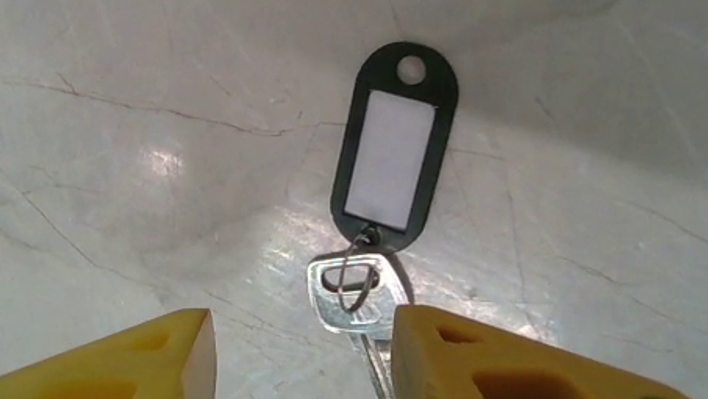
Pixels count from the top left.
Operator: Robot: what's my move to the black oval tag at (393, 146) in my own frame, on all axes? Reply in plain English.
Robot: Looks like 1 in to the right, 0 in up and 2 in forward.
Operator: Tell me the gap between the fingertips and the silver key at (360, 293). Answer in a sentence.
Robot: It measures 2 in.
